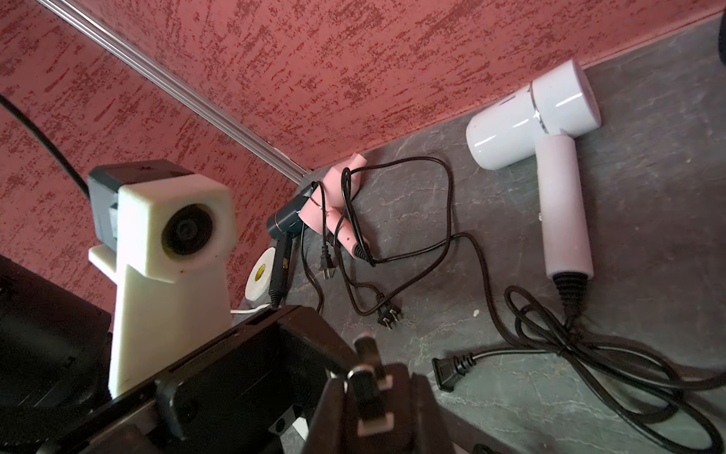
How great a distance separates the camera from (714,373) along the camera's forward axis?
0.596 ft

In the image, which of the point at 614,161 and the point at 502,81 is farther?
the point at 502,81

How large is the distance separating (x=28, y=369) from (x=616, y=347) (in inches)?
13.04

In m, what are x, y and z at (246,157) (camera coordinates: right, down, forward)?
(-0.320, -0.183, 0.912)

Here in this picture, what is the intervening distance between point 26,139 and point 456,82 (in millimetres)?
820

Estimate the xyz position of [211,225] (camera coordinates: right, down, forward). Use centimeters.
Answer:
(-5.9, -0.1, 13.1)

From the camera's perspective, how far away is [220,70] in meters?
0.697

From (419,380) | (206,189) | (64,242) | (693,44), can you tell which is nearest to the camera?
(419,380)

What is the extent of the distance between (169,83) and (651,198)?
0.929m

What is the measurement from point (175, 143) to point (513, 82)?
0.769 m

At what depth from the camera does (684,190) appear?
0.230m

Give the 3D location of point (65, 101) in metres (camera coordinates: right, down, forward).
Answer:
(-0.615, -0.244, 0.699)

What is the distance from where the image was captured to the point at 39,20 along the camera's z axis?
2.225 feet

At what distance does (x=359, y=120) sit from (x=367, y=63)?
0.149 metres

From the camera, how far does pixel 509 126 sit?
1.047ft

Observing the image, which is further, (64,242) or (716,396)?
(64,242)

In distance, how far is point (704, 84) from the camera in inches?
9.83

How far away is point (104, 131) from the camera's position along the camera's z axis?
2.410 feet

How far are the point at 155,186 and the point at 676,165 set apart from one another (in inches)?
13.61

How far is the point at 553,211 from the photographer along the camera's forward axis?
0.873 feet

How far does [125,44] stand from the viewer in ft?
2.422

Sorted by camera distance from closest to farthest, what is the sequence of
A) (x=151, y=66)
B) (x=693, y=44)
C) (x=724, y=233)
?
(x=724, y=233), (x=693, y=44), (x=151, y=66)

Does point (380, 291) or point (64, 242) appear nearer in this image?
point (380, 291)
